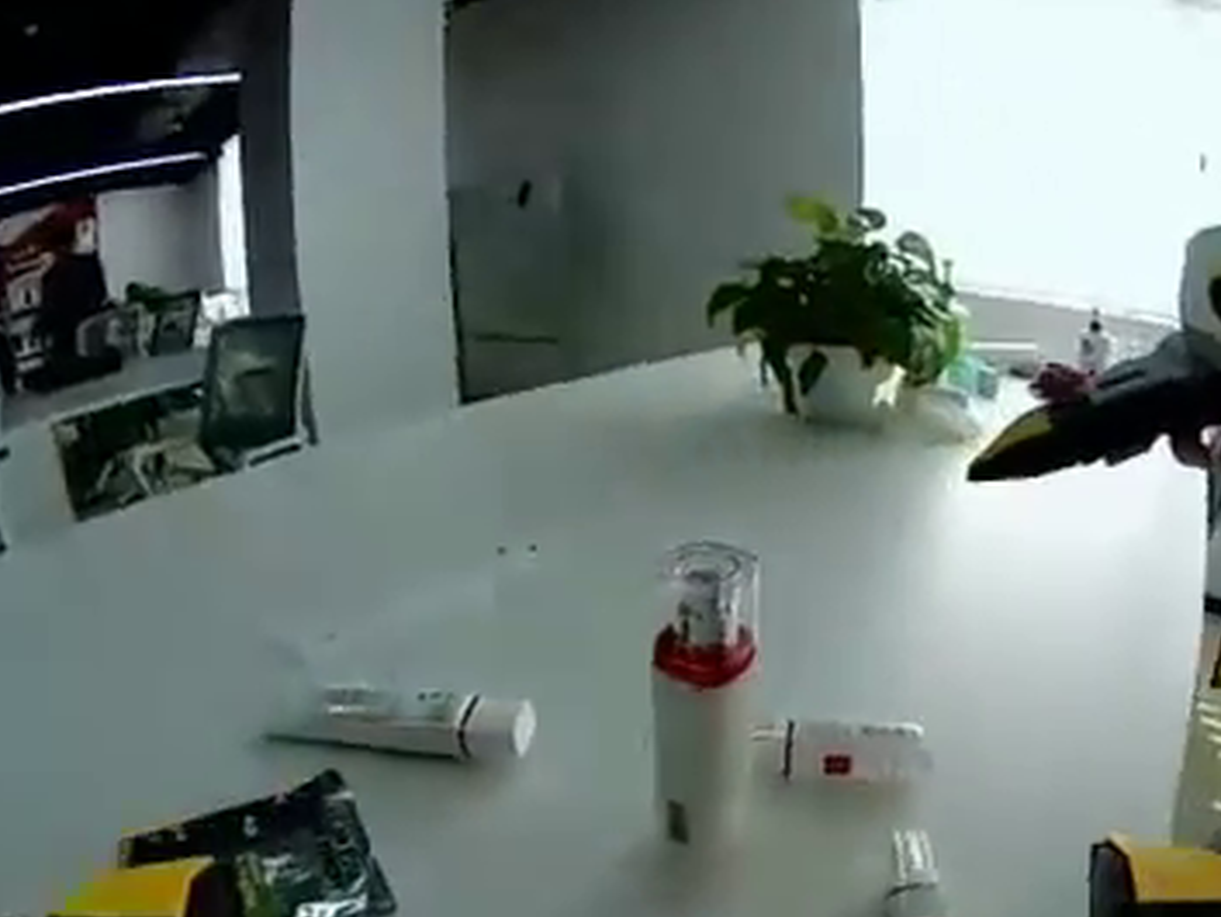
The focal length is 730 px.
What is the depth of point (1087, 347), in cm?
139.0
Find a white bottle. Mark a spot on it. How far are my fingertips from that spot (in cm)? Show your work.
Where the fingertips would meet: pixel (645, 803), depth ≈ 12.4 cm
White bottle: pixel (703, 645), depth ≈ 30.7 cm
Forward = object depth − fingertip depth = 30.7 − 12.4 = 18.3 cm
Right of the fingertips ≈ 2.1 cm
Down from the fingertips ≈ 0.2 cm
Distance = √(forward² + right² + down²) = √(18.3² + 2.1² + 0.2²) = 18.4 cm
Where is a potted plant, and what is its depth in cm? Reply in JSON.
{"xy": [859, 313], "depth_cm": 101.1}
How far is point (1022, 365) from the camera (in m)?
1.561
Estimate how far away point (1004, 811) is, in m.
0.362
